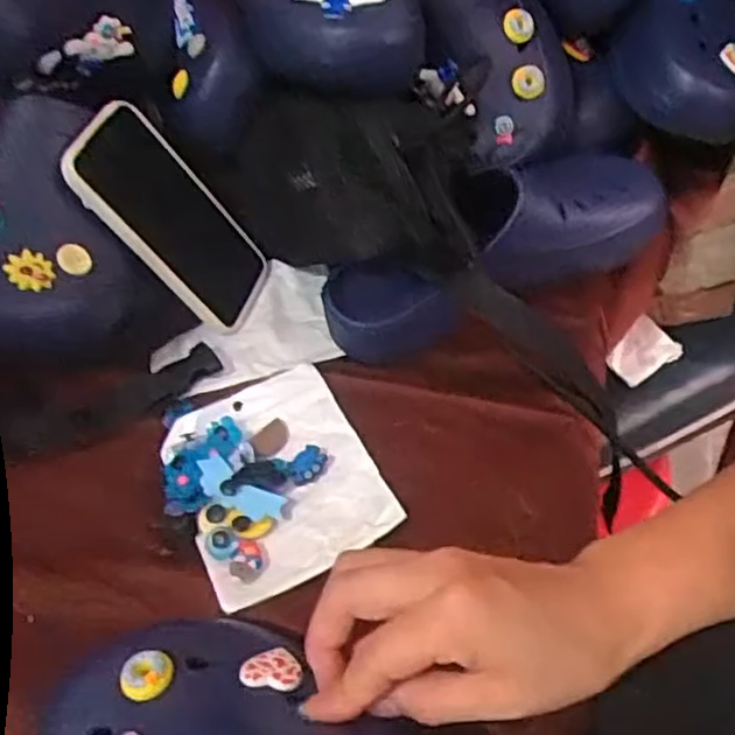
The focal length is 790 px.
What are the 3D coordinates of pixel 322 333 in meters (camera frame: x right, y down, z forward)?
(-0.033, -0.025, 0.575)

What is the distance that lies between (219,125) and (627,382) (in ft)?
1.358

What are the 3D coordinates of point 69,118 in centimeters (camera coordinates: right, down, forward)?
(-19.5, -16.3, 51.4)

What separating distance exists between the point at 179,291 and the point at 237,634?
0.828ft

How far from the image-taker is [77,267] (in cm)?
49.8

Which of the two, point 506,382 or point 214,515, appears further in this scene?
point 506,382

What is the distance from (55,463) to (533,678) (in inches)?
13.84

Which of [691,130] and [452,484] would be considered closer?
[452,484]

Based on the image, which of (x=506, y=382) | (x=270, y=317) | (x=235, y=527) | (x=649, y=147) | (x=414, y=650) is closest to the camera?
(x=414, y=650)

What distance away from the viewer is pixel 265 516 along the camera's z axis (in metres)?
0.471

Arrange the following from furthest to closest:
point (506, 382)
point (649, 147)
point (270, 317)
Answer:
1. point (649, 147)
2. point (270, 317)
3. point (506, 382)

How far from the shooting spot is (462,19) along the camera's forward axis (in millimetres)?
563

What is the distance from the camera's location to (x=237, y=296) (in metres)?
0.592

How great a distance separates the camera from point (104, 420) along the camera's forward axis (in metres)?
0.538

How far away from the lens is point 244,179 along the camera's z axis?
1.994 ft

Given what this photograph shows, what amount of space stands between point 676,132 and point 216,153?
1.208 feet

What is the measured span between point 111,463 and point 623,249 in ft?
1.273

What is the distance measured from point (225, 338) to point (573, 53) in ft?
1.224

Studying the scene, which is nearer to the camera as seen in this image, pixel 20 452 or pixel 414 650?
pixel 414 650

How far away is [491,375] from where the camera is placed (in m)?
0.530

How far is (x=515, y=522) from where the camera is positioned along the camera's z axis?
1.527 ft

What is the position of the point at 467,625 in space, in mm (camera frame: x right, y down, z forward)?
(39, 101, 308)

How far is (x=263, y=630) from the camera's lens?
413 millimetres
